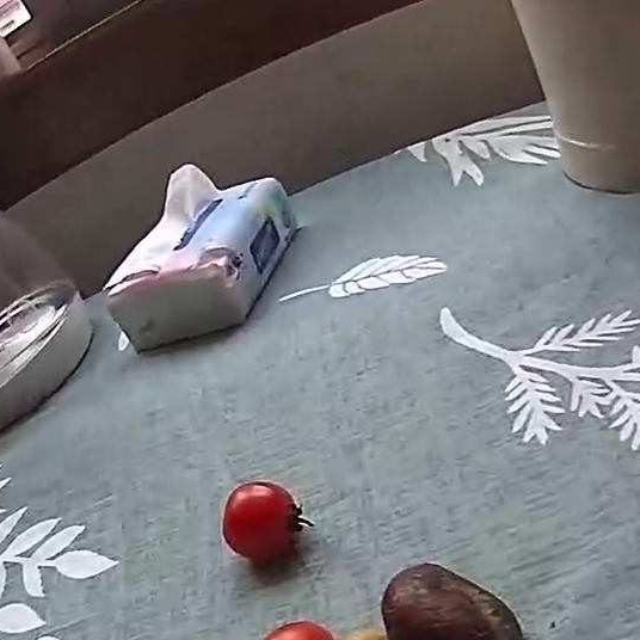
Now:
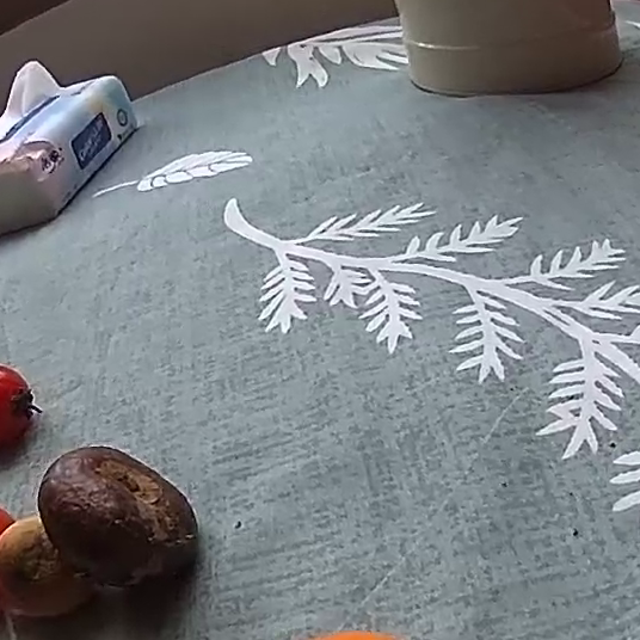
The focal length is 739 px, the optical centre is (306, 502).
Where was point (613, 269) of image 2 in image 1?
out of view
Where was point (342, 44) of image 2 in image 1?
[486, 138]
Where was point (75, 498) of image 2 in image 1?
[435, 616]
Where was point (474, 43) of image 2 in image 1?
[627, 141]
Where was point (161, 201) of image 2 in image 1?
[367, 309]
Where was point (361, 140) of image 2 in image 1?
[547, 244]
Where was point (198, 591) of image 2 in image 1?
out of view
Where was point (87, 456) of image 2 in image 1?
[426, 575]
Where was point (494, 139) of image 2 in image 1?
out of view
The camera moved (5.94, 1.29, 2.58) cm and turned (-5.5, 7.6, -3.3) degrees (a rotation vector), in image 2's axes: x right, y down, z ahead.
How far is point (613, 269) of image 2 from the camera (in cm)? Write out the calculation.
Same point in image 1: out of view, so can't triangulate
Depth by eye ≈ 20.9 cm
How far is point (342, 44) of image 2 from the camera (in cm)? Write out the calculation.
Same point in image 1: (486, 138)
Lens distortion: too large to triangulate
Depth by eye ≈ 44.3 cm
